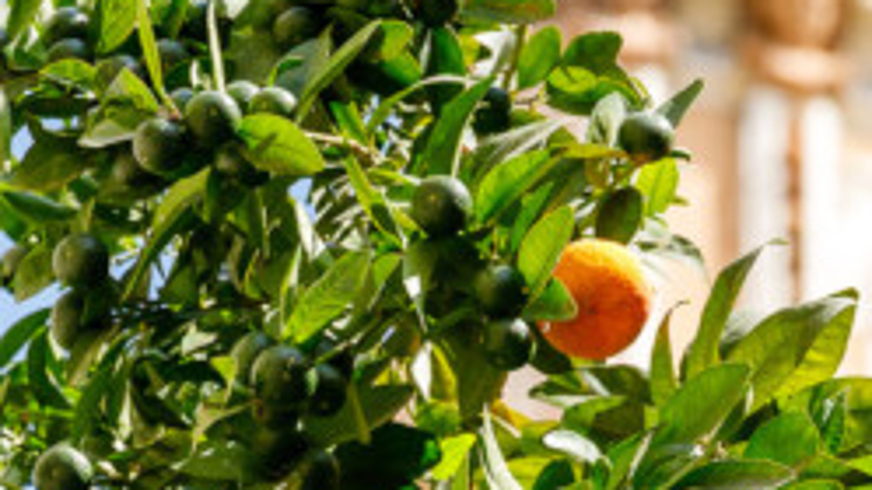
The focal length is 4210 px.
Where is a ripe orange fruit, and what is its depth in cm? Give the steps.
Location: (600, 299)
Edge pixels: (586, 358), (614, 243)
Size in pixels = √((614 - 586)² + (358 - 243)²) = 118 px
Physical size ≈ 6.4 cm
Distance = focal length · physical size / size in pixels = 4210 · 6.4 / 118 = 228.3 cm
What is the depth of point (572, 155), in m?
2.256
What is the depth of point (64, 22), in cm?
231.3
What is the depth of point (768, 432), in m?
2.189
